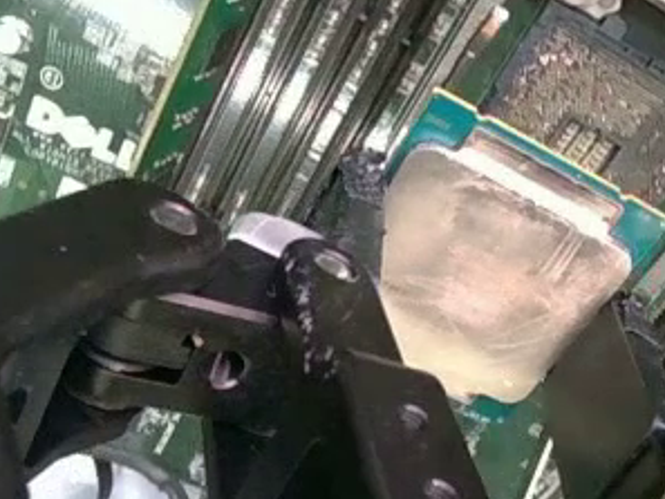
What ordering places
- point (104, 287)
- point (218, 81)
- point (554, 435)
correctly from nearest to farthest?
point (104, 287)
point (554, 435)
point (218, 81)

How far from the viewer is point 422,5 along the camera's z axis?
0.616ft

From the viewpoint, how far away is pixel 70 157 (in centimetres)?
21.6

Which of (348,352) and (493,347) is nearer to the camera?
(348,352)

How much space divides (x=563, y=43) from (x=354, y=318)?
0.347ft

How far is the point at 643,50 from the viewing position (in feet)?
0.61

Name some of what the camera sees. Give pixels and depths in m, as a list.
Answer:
- cpu (484, 245): 0.142 m

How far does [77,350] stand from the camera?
10.1cm

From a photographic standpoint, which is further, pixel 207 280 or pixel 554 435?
pixel 554 435

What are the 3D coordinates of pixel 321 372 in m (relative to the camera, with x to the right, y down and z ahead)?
(-0.001, 0.013, 0.094)

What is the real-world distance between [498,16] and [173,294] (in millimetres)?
112

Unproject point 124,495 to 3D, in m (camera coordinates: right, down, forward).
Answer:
(-0.067, 0.080, 0.290)

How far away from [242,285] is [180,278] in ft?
0.04

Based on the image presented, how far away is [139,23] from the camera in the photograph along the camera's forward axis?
19.8 cm

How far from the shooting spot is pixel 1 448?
0.07 meters

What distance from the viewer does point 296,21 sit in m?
0.19

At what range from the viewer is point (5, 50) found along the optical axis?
0.20 metres

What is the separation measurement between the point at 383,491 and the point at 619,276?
0.271 feet
